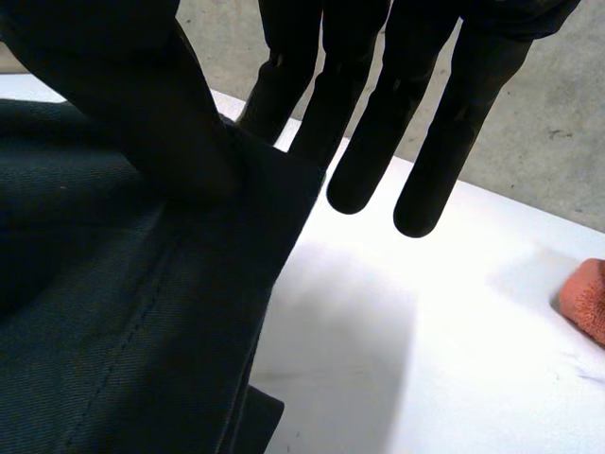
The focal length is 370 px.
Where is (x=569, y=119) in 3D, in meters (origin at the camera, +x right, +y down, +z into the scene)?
(0.367, -0.142, 0.501)

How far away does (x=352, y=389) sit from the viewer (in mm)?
178

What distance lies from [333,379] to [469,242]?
24.4 centimetres

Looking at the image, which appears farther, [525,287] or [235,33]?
[235,33]

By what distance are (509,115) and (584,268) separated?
296 millimetres

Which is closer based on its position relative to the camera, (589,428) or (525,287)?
(589,428)

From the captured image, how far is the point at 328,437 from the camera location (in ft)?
0.504

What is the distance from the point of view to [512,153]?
0.541m

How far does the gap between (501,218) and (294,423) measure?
408mm

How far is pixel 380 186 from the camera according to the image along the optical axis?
0.448m

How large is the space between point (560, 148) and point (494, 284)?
336mm

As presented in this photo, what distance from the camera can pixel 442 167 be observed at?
0.392 feet

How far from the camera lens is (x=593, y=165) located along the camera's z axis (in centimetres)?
50.9

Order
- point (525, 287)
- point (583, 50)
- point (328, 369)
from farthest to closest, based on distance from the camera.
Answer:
1. point (583, 50)
2. point (525, 287)
3. point (328, 369)

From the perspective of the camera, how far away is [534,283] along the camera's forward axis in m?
0.321

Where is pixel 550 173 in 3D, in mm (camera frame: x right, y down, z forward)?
(362, -73, 532)

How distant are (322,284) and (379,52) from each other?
449 mm

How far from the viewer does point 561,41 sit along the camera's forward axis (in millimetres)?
475

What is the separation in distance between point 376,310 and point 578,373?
13.1 cm

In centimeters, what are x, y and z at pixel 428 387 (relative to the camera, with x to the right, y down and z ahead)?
(6.6, 8.4, 19.0)

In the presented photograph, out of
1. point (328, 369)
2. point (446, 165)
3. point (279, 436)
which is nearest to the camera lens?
point (446, 165)

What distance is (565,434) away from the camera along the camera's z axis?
187mm

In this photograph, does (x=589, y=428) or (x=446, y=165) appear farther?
(x=589, y=428)
